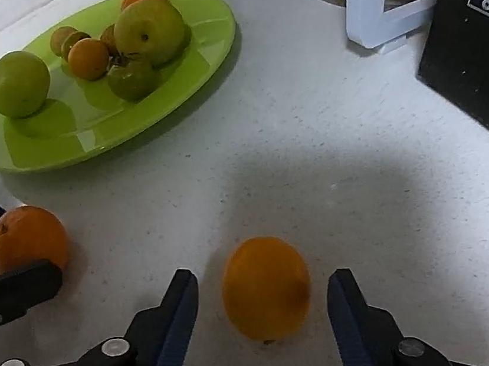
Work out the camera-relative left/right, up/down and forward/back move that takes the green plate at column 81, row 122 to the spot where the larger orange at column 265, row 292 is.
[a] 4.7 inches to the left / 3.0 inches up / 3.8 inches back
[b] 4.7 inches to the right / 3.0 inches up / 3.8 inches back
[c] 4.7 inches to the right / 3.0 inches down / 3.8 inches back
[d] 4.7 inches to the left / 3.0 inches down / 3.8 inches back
c
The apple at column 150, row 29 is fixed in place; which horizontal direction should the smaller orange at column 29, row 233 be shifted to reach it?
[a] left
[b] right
b
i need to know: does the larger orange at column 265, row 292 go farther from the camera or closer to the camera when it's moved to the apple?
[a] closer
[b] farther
b
